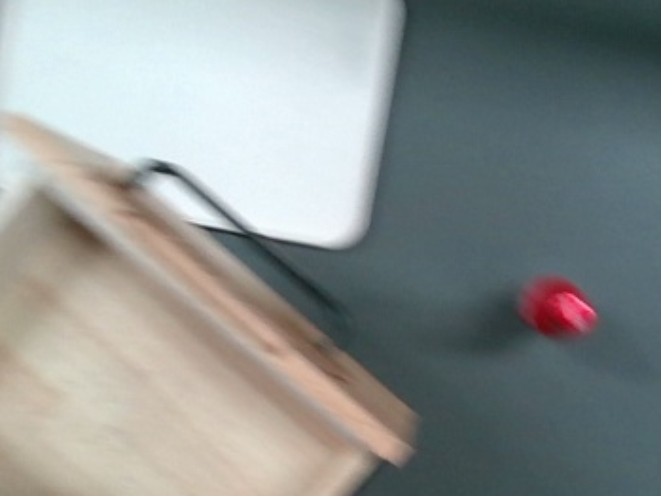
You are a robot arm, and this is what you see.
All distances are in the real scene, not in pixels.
Operator: Give me the direct distance from the point at column 349, row 296 to the point at column 95, row 260.
Robot: 32.0 cm
Operator: How far away does the point at column 224, row 84 sit from the point where this was shot?
Robot: 76.4 cm
Operator: Depth estimate for the point at column 614, row 201, please.
Robot: 70.8 cm
